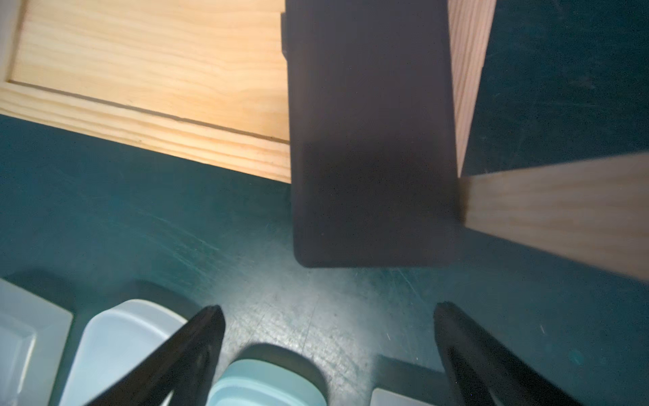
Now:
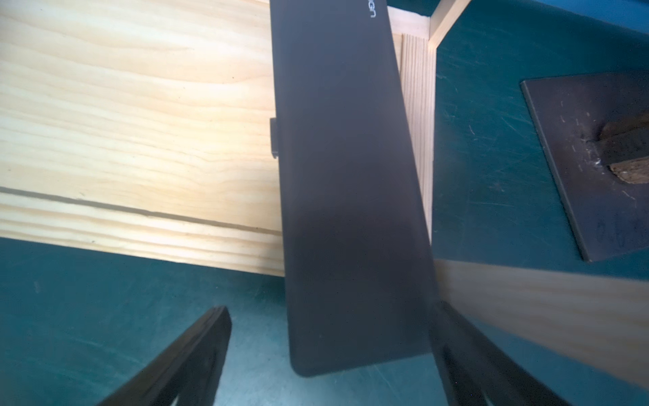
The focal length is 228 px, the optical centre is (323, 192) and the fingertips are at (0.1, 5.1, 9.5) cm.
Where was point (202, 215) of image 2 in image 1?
[223, 122]
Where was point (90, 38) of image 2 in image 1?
out of view
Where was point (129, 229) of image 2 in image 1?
[165, 131]
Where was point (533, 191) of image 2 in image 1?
[644, 87]
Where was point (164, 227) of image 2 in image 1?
[192, 131]
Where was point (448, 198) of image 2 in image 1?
[506, 99]
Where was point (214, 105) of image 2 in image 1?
[231, 10]
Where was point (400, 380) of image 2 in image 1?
[421, 283]
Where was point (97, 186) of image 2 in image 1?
[141, 95]
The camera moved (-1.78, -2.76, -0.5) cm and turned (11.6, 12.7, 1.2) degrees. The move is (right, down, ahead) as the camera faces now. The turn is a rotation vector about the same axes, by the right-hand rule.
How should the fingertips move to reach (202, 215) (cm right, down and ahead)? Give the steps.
In image 1: (223, 122)
Lens distortion: small, but non-square pixels can throw off triangulation
Estimated depth ≈ 12.3 cm
Right of the camera ≈ -6.6 cm
Down from the camera ≈ 1.1 cm
From the fingertips = (right, down, depth) − fingertips = (-6.6, 1.1, 12.3) − (0.1, 5.1, 9.5) = (-6.7, -4.0, 2.8) cm
Between the fingers? no
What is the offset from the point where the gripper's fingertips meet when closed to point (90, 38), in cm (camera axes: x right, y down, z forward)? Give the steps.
In image 1: out of view, so can't triangulate
Estimated depth ≈ 13.8 cm
Right of the camera ≈ -14.3 cm
Down from the camera ≈ -8.7 cm
From the fingertips = (right, down, depth) − fingertips = (-14.3, -8.7, 13.8) − (0.1, 5.1, 9.5) = (-14.4, -13.8, 4.3) cm
Between the fingers? no
